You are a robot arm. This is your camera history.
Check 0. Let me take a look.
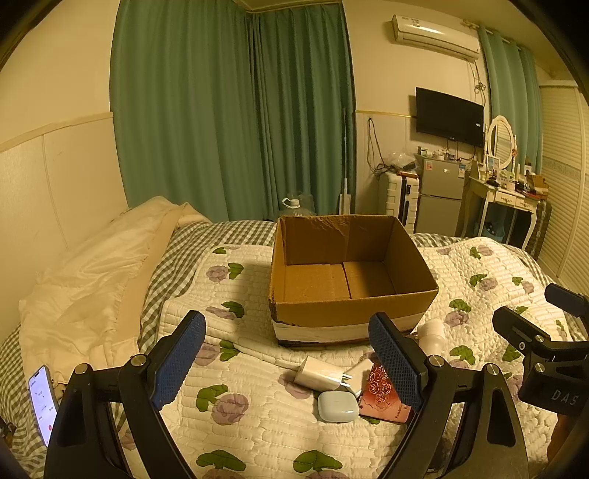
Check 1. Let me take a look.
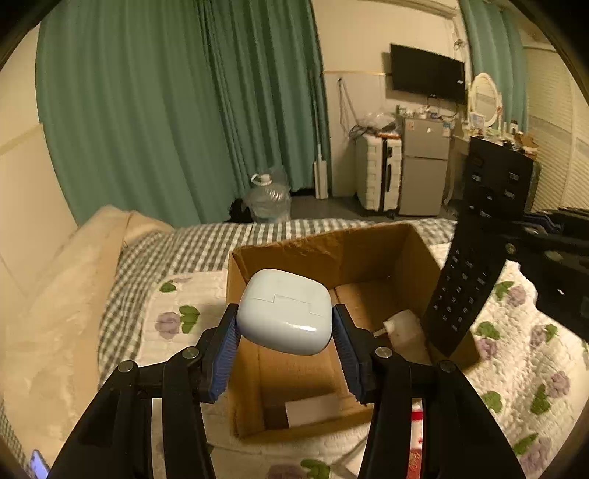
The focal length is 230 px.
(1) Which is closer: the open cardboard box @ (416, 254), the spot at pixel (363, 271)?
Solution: The open cardboard box @ (416, 254).
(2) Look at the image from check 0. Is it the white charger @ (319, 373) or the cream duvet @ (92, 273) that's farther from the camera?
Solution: The cream duvet.
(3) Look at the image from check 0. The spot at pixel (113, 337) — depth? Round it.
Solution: About 27 centimetres.
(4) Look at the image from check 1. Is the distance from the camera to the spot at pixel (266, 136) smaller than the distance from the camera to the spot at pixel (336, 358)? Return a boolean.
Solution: False
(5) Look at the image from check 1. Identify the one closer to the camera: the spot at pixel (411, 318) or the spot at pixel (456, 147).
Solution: The spot at pixel (411, 318).
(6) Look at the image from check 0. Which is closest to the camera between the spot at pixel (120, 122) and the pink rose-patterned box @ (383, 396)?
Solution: The pink rose-patterned box @ (383, 396).
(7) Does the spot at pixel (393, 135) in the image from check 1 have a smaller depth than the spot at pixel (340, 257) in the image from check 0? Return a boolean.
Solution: False
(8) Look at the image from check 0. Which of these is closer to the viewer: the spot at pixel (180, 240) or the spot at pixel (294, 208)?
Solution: The spot at pixel (180, 240).
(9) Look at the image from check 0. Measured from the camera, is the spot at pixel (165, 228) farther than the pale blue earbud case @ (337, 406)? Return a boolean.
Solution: True
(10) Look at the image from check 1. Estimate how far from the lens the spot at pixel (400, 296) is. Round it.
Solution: About 29 centimetres.
